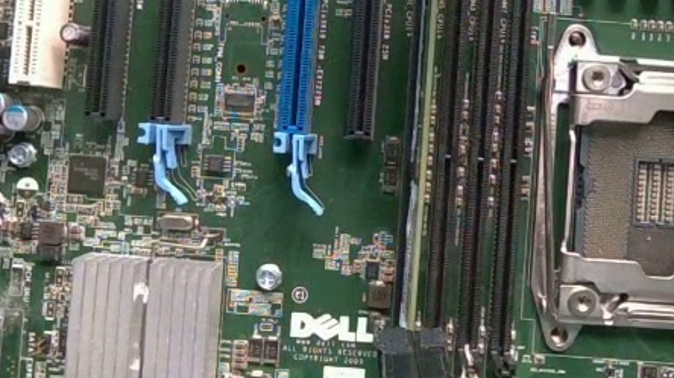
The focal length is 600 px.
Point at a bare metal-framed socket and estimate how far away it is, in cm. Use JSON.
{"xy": [656, 181], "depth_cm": 18.9}
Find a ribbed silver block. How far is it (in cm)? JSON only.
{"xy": [143, 322], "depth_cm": 18.4}
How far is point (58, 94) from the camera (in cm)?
19.4
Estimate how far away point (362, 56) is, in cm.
19.0
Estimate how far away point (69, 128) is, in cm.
19.3
